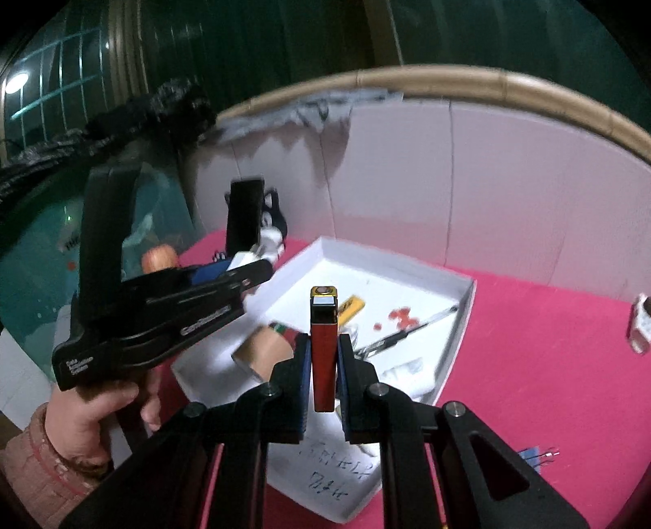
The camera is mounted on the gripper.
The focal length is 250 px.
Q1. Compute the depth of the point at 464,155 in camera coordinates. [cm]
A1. 27.0 cm

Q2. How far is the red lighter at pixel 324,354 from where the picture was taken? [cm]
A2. 10.1 cm

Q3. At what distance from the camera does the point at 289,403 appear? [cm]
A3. 7.0 cm

